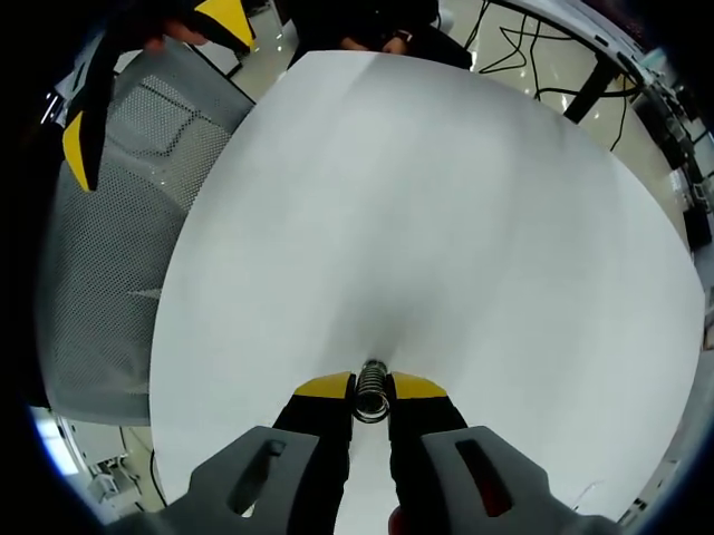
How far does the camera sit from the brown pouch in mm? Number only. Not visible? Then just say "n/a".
n/a
Where in the image can you see a spring? Not visible? Then just say "n/a".
<370, 398>
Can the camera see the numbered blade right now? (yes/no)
no
